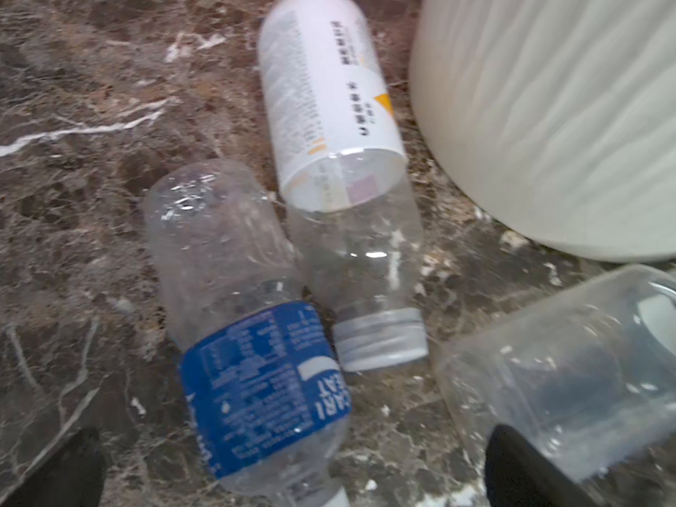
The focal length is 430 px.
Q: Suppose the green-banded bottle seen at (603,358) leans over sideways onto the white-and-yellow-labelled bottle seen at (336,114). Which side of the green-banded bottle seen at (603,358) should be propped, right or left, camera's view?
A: Left.
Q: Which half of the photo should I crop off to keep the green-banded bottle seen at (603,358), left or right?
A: Left.
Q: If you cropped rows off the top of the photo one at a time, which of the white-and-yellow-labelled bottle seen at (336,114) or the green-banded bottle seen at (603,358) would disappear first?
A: The white-and-yellow-labelled bottle.
